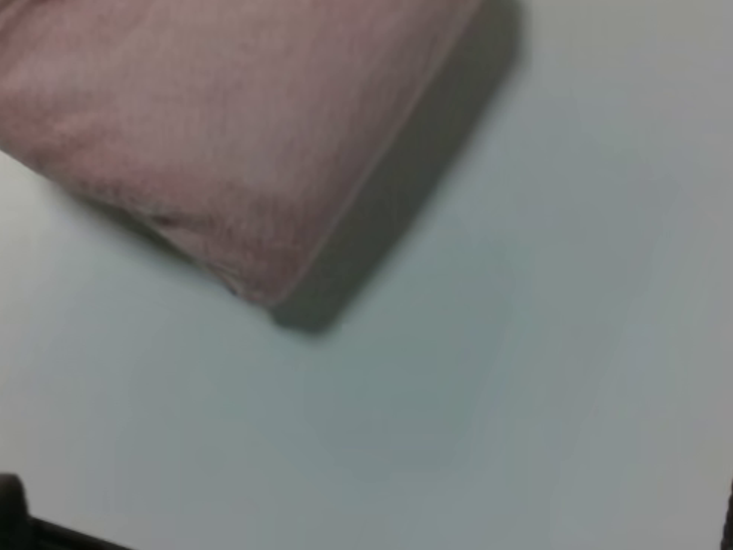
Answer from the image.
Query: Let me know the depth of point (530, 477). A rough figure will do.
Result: Approximately 354 mm.
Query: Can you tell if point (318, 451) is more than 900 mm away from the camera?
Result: Nope.
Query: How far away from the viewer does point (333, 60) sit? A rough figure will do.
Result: That's 322 mm.
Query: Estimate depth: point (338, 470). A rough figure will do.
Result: 354 mm.
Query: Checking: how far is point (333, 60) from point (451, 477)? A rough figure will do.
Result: Approximately 166 mm.
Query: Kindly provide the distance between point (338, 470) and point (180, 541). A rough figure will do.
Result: About 68 mm, straight-line.
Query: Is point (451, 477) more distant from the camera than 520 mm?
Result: Nope.
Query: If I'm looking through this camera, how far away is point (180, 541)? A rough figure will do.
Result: Approximately 350 mm.
